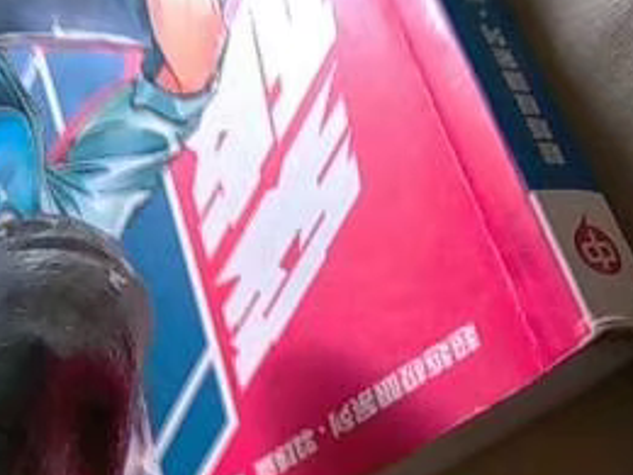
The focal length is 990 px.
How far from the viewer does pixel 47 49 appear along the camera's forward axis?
162mm

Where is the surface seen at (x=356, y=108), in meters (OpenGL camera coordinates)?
(0.005, 0.015, -0.114)

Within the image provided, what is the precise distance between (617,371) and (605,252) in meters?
0.014

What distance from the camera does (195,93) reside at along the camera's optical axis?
0.445 ft

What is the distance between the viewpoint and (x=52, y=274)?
91mm

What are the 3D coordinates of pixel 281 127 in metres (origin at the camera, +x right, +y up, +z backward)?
(-0.004, 0.013, -0.123)

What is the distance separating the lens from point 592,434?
0.101 meters

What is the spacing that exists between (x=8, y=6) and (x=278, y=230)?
0.254 ft

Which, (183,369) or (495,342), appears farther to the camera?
(183,369)

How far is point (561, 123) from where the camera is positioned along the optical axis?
0.338ft

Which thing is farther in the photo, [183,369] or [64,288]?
[183,369]

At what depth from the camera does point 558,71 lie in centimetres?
10.6

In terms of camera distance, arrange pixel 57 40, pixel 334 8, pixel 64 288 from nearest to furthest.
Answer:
pixel 64 288 < pixel 334 8 < pixel 57 40

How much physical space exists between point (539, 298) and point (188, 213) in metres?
0.057

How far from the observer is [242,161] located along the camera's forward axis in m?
0.128

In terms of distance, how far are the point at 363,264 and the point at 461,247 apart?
14 mm

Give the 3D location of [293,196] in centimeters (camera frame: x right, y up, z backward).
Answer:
(-0.3, 0.5, -12.0)

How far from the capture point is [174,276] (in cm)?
13.3

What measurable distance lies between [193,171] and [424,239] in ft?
0.138

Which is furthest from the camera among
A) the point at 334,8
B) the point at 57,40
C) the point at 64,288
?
the point at 57,40

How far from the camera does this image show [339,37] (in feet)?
0.384

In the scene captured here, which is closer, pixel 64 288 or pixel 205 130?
pixel 64 288
